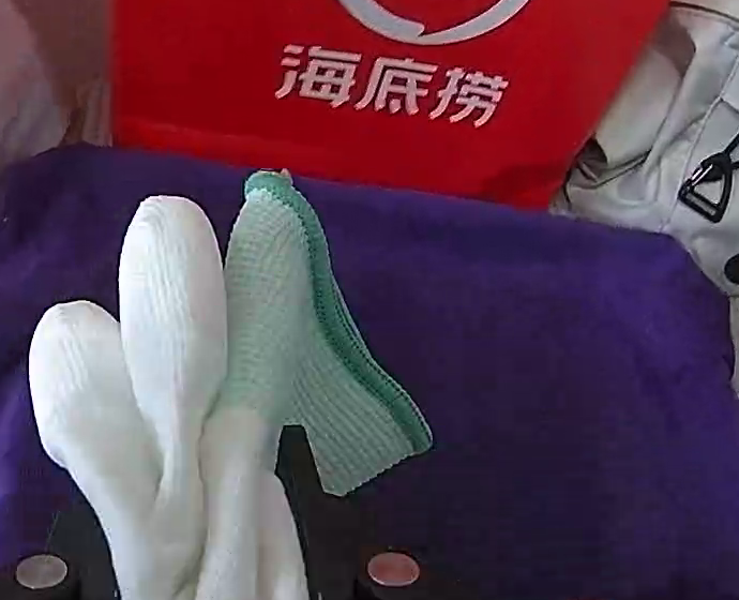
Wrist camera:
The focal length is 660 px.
Prompt: how far apart the folded purple towel at column 544, row 371 and the spot at column 631, row 591
(Unit: centimeters)
Response: 11.4

Prompt: how far apart the spot at column 560, row 550 and the spot at column 401, row 312
(Unit: centimeters)
Response: 13.0

Prompt: how far apart the spot at column 391, row 438 and the spot at column 357, row 134
(Unit: centimeters)
Response: 17.1

Prompt: how far apart the spot at column 545, row 411 and the spot at column 296, row 574
(Unit: centimeters)
Response: 24.4

Prompt: What's the depth to the spot at column 401, row 312? (Unit: centimeters)
Response: 30.3

